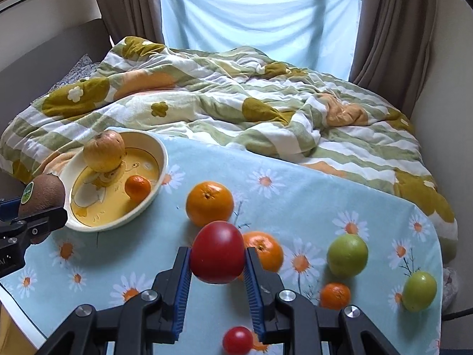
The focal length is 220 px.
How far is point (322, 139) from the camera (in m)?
0.669
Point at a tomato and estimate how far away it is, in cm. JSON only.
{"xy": [217, 252], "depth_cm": 10.5}
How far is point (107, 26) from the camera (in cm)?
107.7
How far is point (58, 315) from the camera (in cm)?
20.7
